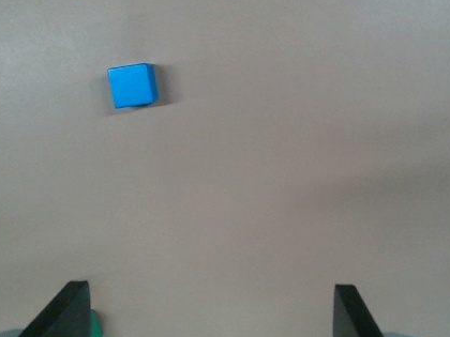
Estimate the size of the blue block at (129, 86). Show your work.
Real span ~ 5.6 cm
Edges: (111, 89), (156, 82)
Apparent span = sqrt((156 - 111)**2 + (89 - 82)**2) = 46 px
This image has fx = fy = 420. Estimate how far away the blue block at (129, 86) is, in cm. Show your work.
Depth = focal length * real span / apparent span = 420 * 5.6 / 46 = 51.1 cm
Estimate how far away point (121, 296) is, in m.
0.604
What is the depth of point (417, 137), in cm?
58.0
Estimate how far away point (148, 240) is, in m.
0.589
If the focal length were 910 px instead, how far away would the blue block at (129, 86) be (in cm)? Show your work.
Depth = focal length * real span / apparent span = 910 * 5.6 / 46 = 110.8 cm
